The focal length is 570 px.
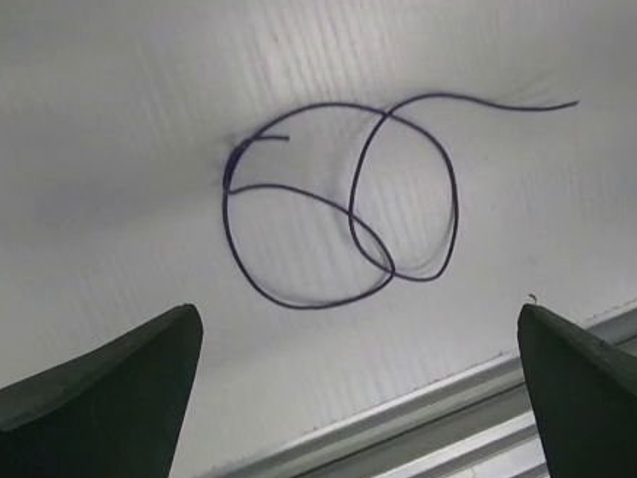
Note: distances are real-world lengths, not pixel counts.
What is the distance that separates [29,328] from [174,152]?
0.090 meters

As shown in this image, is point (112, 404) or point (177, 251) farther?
point (177, 251)

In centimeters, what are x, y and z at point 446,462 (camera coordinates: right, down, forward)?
(6.8, 11.9, 29.7)

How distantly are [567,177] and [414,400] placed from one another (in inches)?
5.20

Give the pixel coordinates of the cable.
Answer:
(354,201)

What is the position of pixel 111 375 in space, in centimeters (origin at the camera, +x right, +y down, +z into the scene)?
(-3.5, 2.3, 10.0)

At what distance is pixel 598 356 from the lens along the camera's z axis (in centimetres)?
10.0

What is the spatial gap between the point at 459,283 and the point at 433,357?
0.040 meters

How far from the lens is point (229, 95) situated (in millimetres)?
222

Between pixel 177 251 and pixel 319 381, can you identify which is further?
pixel 319 381

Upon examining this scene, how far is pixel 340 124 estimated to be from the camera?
0.769ft

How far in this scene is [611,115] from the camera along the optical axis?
0.260m

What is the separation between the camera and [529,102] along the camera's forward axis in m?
0.249

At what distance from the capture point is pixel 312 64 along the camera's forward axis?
0.225 meters

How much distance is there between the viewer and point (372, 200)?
0.246 meters

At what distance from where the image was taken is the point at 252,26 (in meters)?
0.217

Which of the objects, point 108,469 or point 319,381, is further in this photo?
point 319,381

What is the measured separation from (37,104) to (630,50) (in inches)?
9.80
